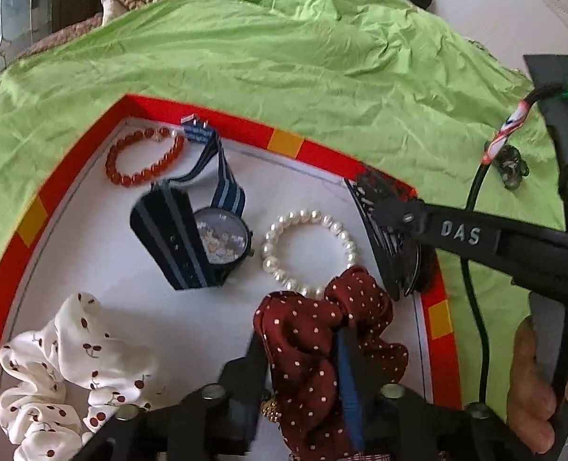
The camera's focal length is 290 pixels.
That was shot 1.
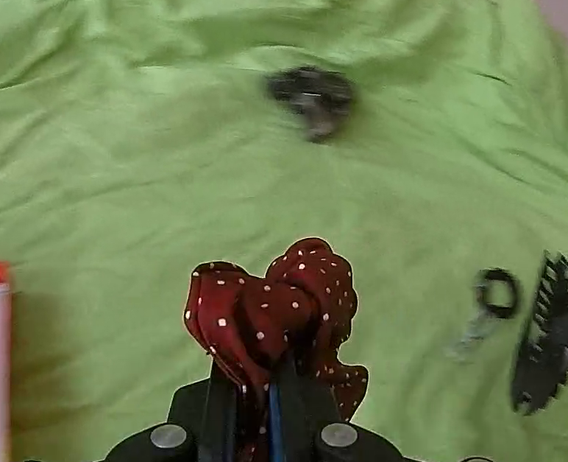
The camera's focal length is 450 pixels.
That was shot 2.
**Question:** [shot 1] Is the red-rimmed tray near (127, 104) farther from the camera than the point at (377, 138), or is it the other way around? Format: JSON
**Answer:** {"answer": "point at (377, 138)"}

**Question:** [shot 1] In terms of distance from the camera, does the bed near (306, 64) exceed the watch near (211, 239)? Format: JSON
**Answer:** {"answer": true}

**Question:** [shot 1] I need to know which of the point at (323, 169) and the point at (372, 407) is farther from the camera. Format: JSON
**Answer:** {"answer": "point at (323, 169)"}

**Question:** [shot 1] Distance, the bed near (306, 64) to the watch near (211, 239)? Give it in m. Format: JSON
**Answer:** {"answer_m": 0.344}

